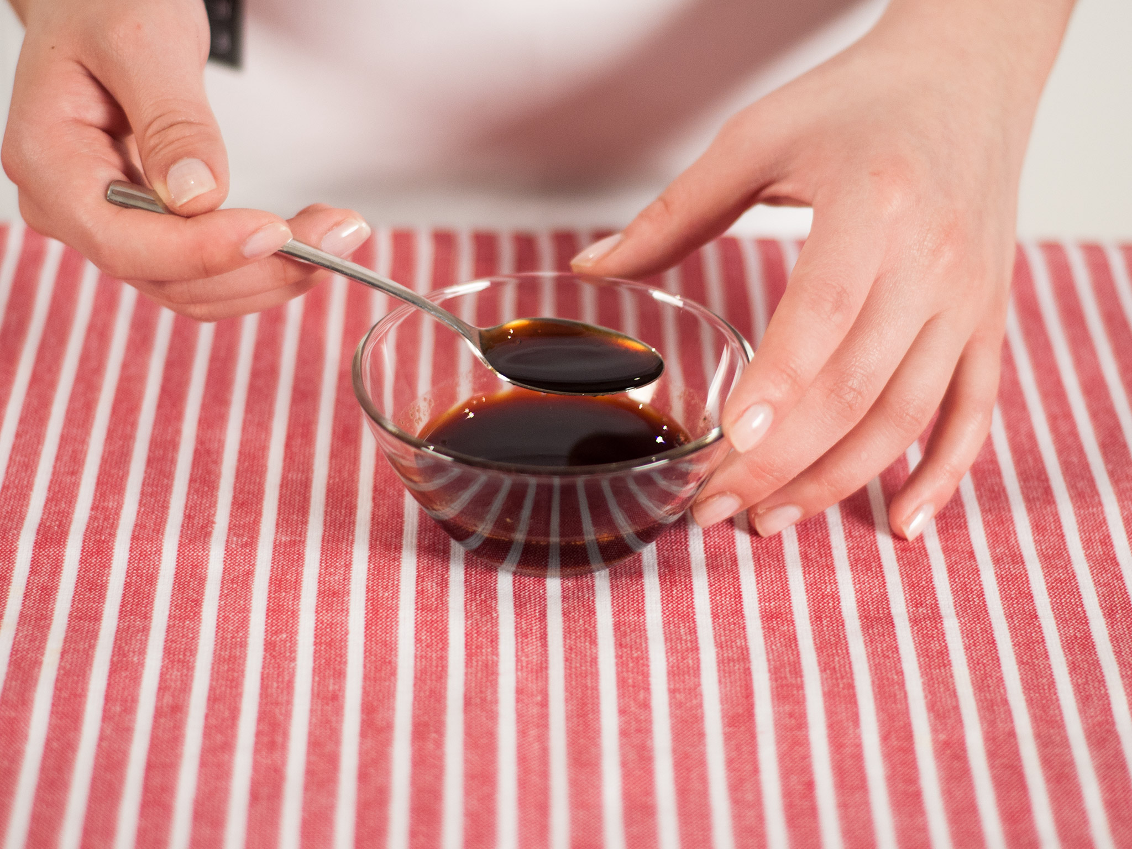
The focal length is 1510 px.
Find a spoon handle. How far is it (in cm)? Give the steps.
Location: (307, 255)
Edges: (110, 183), (477, 329)
Size in pixels = √((477 − 110)² + (329 − 183)²) = 395 px
Physical size ≈ 10.6 cm
Distance from the camera = focal length × physical size / size in pixels = 1510 × 10.6 / 395 = 40.5 cm
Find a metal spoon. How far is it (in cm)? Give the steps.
Location: (501, 343)
Edges: (106, 189), (645, 384)
Size in pixels = √((645 − 106)² + (384 − 189)²) = 573 px
Physical size ≈ 16.1 cm
Distance from the camera = focal length × physical size / size in pixels = 1510 × 16.1 / 573 = 42.4 cm
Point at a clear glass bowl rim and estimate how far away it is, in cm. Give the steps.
Location: (534, 468)
Edges: (355, 384), (748, 360)
Size in pixels = √((748 − 355)² + (384 − 360)²) = 394 px
Physical size ≈ 9.6 cm
Distance from the camera = focal length × physical size / size in pixels = 1510 × 9.6 / 394 = 36.8 cm
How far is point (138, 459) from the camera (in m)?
0.437
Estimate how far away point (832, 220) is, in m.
0.420
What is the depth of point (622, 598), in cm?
39.7
